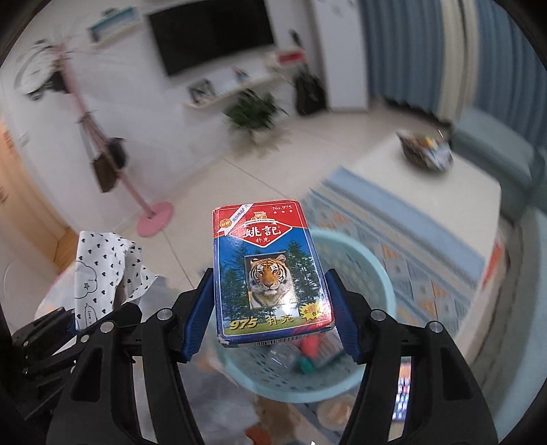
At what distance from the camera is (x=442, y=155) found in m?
0.66

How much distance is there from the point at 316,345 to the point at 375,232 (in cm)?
40.5

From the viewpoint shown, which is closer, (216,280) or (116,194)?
(216,280)

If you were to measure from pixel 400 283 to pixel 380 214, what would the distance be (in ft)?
0.81

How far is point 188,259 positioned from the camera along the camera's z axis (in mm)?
1172

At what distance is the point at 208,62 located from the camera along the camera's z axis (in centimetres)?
122.3

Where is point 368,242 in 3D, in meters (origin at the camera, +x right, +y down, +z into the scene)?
(0.280, 0.057, 0.578)

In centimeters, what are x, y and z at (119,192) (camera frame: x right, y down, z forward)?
(-124.0, -24.8, 135.6)

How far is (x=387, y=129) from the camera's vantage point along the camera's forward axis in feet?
5.53

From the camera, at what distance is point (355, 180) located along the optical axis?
29.65 inches

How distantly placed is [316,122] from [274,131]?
1.508 feet

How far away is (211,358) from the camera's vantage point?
227mm

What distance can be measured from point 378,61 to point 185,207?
2.48 metres

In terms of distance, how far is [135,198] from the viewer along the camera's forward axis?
4.297 feet

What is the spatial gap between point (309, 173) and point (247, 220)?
4.599 ft

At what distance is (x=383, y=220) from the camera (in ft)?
2.00

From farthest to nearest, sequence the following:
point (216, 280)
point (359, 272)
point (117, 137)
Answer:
point (117, 137), point (359, 272), point (216, 280)

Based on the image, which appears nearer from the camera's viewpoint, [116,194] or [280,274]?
[280,274]

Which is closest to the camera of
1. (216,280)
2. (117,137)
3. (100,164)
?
(216,280)

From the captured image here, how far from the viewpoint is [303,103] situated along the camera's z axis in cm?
198.1

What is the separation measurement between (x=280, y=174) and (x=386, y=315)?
1498 mm

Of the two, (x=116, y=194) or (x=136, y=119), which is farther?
(x=116, y=194)

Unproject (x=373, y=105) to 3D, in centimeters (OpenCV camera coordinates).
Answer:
(124.1, -144.3, 209.4)
